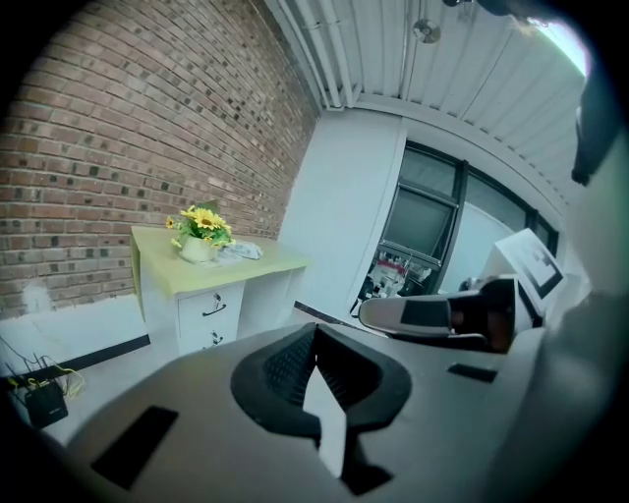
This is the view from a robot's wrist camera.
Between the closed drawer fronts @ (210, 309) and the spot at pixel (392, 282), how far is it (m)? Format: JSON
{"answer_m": 1.90}
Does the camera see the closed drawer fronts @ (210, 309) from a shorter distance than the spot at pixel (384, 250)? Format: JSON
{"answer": true}
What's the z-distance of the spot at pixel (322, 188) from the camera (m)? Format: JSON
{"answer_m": 1.63}
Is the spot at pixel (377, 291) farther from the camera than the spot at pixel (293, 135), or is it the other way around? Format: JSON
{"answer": "spot at pixel (377, 291)"}
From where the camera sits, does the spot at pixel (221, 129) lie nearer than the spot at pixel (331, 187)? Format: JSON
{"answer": true}
